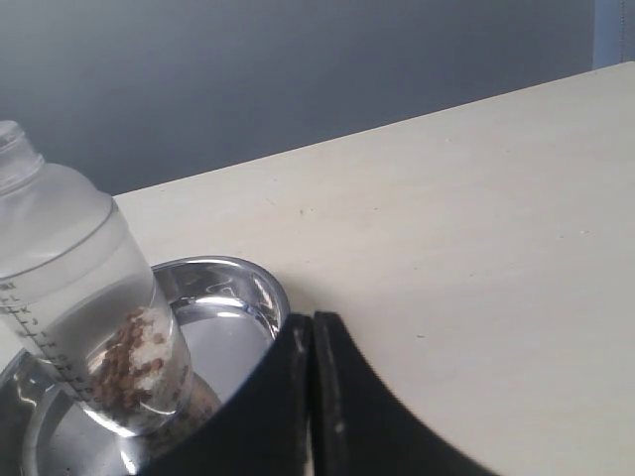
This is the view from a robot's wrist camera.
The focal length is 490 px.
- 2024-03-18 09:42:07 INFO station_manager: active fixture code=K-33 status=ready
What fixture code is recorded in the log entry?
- K-33
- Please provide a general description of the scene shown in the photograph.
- A pale surface extends across the view, with a plain grey-blue background behind it. On the left, a clear container holding small brown pieces is tilted over a shiny metal vessel. Dark, pointed gripper fingers reach in from the bottom edge.
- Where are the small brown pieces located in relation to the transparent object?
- Most of the small brown pieces are inside the transparent object.
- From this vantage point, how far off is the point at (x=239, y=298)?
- Around 15.0 in
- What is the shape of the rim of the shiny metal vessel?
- Round
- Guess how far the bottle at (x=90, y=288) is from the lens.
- Around 9.6 in
